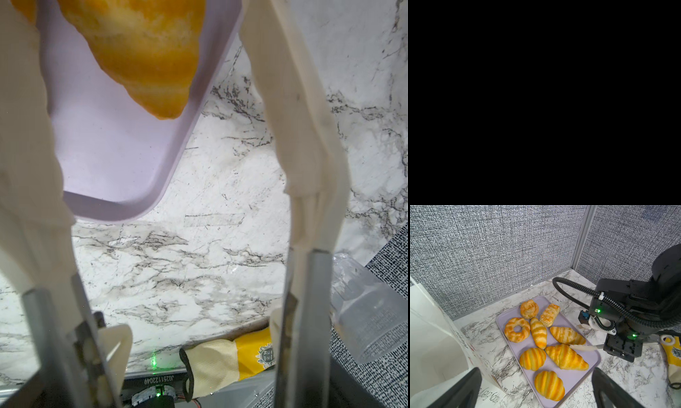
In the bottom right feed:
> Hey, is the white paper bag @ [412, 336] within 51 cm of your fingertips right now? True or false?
True
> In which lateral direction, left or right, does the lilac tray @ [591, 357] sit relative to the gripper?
right
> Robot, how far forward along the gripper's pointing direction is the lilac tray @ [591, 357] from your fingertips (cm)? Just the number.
23.9
